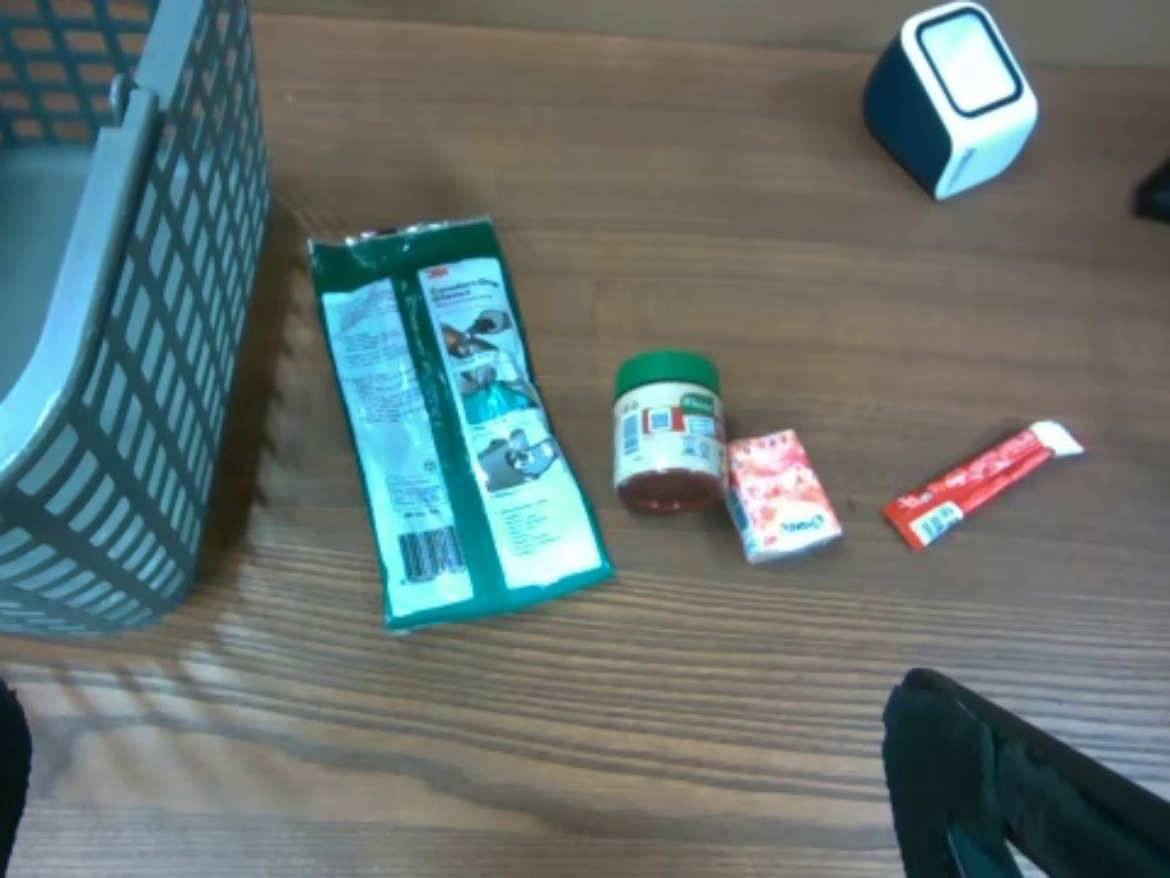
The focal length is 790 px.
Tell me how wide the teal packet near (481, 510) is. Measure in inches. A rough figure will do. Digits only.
5

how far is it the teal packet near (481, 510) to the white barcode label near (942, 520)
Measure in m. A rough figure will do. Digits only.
0.30

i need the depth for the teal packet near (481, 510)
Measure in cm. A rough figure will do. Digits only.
49

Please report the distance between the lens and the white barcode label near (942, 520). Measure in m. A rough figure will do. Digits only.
0.50

